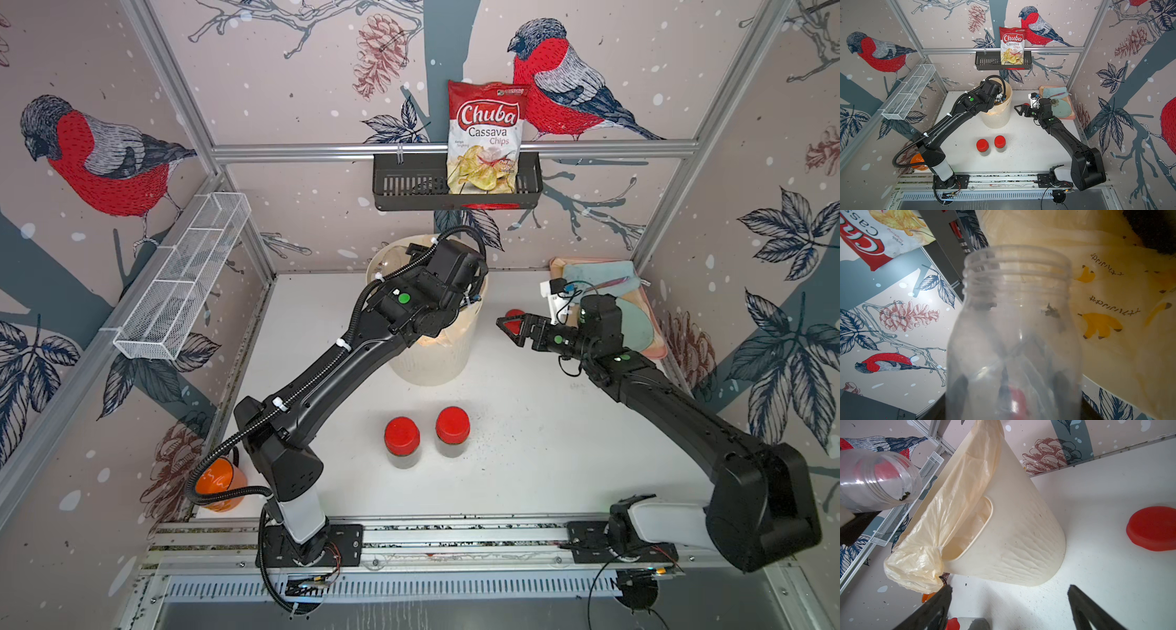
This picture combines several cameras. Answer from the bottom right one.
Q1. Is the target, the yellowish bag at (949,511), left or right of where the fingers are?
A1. left

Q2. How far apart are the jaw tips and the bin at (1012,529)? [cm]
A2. 8.3

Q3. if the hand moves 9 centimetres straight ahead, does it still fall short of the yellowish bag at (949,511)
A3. no

